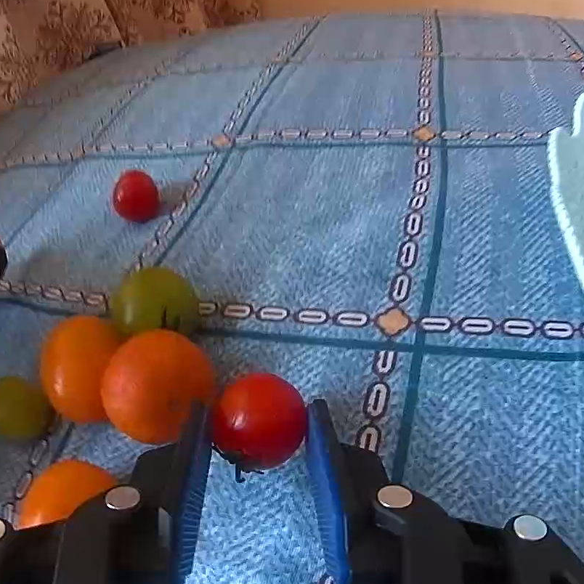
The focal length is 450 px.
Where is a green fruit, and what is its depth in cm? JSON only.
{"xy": [156, 296], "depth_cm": 16.5}
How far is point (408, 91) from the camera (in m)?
0.26
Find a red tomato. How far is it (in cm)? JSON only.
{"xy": [136, 195], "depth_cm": 23.3}
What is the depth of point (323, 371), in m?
0.16
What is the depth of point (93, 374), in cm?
15.2
